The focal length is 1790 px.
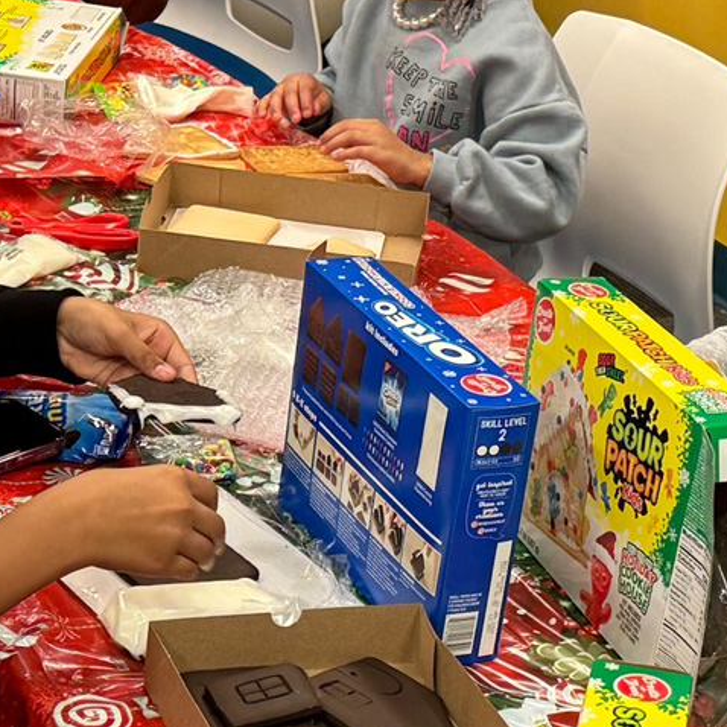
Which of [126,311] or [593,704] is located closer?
[593,704]

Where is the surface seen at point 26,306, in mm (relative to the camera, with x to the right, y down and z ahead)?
(-347, -58, 1879)

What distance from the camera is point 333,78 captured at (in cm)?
304

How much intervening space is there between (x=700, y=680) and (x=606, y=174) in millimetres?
1533

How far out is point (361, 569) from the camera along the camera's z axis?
5.11 feet

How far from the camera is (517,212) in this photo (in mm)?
2616

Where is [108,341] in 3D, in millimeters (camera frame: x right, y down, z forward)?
(-263, -22, 1875)

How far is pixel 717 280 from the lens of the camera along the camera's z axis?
4.69 meters

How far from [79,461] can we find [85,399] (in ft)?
0.24

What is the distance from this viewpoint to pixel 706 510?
1.34 m

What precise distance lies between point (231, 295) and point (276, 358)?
0.18 m

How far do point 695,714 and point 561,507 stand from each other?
0.76 feet

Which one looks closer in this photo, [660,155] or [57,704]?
[57,704]

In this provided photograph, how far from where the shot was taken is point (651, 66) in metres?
2.80

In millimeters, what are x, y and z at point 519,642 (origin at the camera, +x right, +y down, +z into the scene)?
(135, 243, 1543)

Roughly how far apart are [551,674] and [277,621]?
0.26m

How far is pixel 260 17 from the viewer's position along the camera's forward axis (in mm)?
3966

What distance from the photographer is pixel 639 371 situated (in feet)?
4.62

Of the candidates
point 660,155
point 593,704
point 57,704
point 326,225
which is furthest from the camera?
point 660,155

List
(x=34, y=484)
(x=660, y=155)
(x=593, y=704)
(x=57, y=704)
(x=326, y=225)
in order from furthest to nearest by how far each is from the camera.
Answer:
1. (x=660, y=155)
2. (x=326, y=225)
3. (x=34, y=484)
4. (x=57, y=704)
5. (x=593, y=704)

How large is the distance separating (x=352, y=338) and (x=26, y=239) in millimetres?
756

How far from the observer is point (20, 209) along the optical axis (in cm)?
232

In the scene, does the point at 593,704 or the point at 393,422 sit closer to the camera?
the point at 593,704
